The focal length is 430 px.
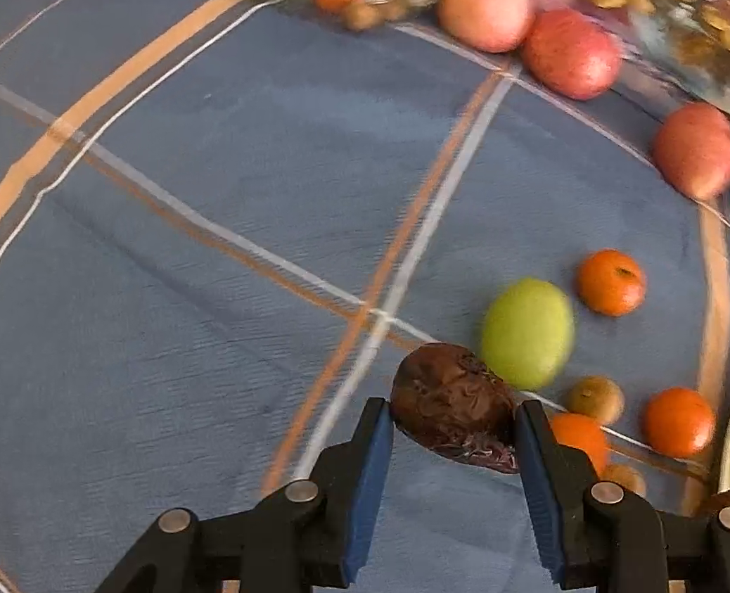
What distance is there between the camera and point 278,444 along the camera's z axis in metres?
0.167

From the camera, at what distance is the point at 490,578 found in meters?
0.152

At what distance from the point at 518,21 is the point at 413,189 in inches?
7.20

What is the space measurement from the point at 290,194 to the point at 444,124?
109 mm

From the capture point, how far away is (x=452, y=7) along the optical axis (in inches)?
10.89

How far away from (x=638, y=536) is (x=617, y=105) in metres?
0.378

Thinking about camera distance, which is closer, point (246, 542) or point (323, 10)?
point (246, 542)

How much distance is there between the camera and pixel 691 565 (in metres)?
0.051

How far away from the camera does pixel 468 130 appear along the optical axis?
253 mm

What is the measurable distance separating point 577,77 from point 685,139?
0.098 meters

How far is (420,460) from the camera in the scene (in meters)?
0.172

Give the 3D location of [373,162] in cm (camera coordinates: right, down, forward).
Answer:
(0.3, -7.4, 23.2)

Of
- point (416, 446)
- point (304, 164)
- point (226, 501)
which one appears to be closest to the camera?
point (226, 501)

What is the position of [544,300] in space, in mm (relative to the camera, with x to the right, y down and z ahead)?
(77, 2, 175)

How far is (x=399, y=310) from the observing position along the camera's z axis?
19.9 centimetres

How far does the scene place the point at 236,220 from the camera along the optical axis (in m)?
0.204

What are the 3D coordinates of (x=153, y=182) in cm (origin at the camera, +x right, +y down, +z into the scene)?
(-11.5, -5.9, 20.6)

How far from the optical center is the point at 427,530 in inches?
6.29

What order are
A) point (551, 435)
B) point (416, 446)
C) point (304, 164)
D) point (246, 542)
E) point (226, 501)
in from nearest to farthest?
point (246, 542)
point (551, 435)
point (226, 501)
point (416, 446)
point (304, 164)

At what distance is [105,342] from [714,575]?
0.219 m

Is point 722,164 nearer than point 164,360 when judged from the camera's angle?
No

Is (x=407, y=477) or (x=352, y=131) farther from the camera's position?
(x=352, y=131)

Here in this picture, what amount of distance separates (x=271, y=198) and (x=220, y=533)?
16.9cm
